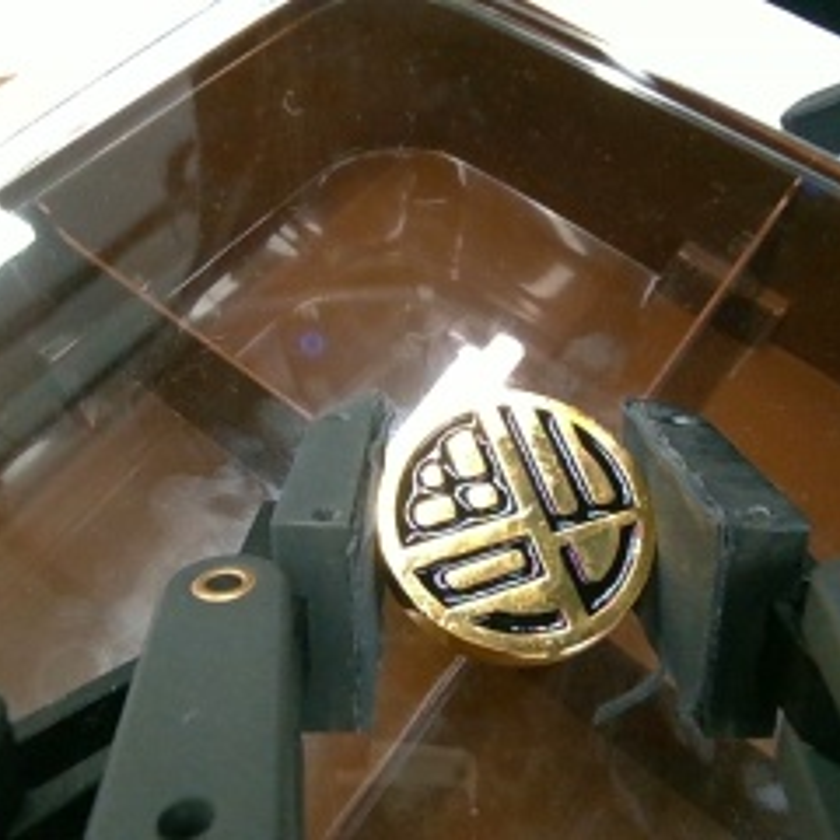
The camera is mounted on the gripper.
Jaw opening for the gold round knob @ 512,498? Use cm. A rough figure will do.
~3 centimetres

